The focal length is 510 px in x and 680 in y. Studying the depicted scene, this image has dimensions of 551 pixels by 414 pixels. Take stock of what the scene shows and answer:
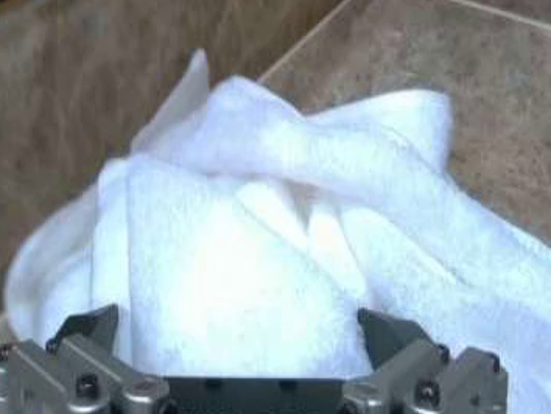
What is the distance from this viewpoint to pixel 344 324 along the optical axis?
0.196 m

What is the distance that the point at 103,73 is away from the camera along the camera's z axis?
0.273m

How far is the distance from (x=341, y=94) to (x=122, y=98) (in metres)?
0.196

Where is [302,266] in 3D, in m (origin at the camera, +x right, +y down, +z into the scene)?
(0.010, 0.017, 0.208)

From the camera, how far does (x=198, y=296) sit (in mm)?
200

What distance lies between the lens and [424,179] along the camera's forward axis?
24.4 cm

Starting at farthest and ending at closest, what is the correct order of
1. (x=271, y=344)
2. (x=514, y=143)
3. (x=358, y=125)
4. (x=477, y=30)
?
(x=477, y=30) → (x=514, y=143) → (x=358, y=125) → (x=271, y=344)

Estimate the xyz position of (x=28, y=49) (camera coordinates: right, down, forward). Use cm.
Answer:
(-11.8, -5.7, 22.8)

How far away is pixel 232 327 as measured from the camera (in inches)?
7.72

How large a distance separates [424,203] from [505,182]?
156 millimetres

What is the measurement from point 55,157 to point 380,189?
0.548 feet

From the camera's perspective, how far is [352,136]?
253 mm

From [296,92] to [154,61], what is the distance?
0.146m

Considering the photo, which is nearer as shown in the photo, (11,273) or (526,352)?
(526,352)

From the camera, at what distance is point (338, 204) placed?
0.242 meters

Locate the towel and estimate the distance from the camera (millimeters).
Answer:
[332, 226], 237 millimeters

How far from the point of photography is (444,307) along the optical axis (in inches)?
8.70

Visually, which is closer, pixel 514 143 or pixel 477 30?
pixel 514 143
